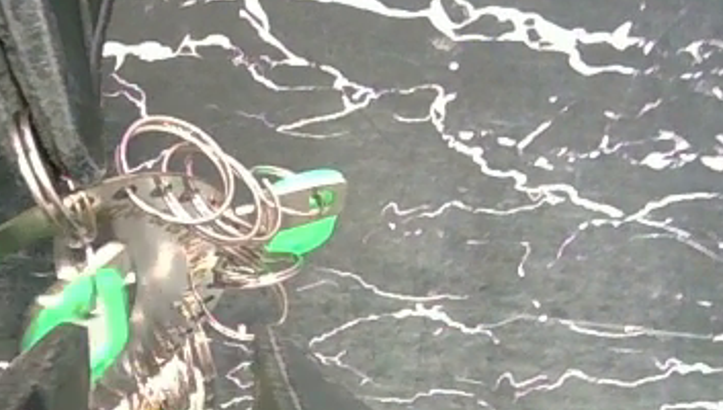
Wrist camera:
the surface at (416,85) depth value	351 millimeters.
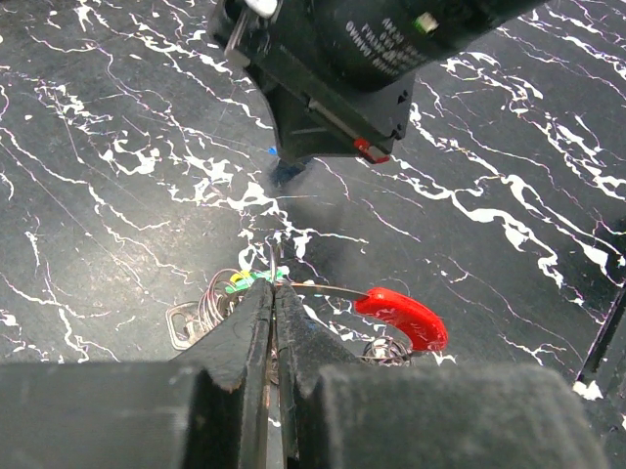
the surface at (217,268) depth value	274 millimeters.
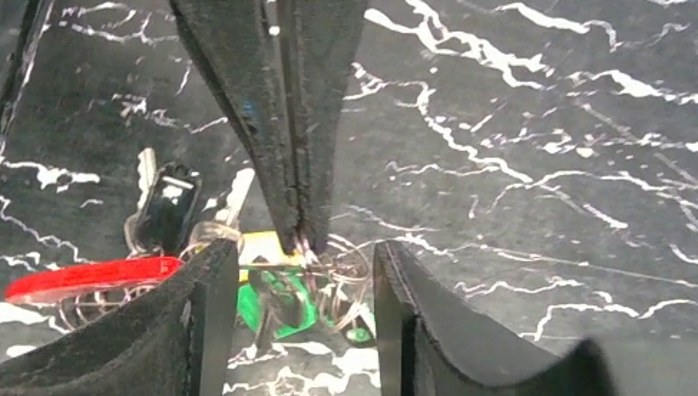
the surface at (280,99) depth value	145 millimeters.
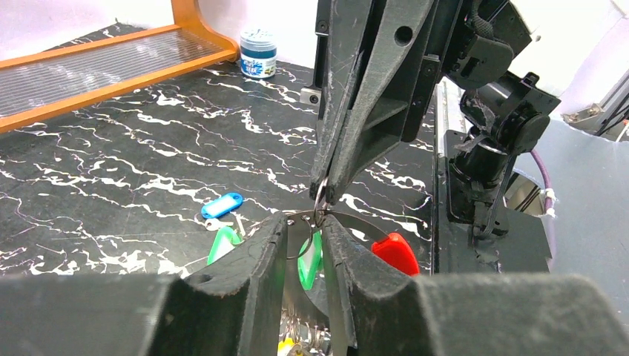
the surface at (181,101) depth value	503 millimeters.
